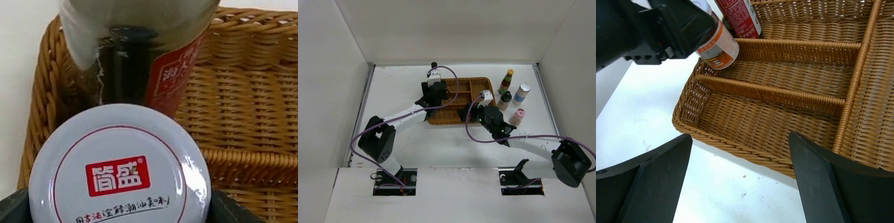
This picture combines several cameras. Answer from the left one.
The z-distance from the camera to point (243,221) is 4 in.
The white-lidded red-labelled jar at (118,193) sits 5 in from the camera.
The actual distance between point (94,177) and point (243,221) is close to 2 in.
The range from the camera to point (94,177) is 5 in.
The camera's distance to point (189,164) comes out to 5 in.
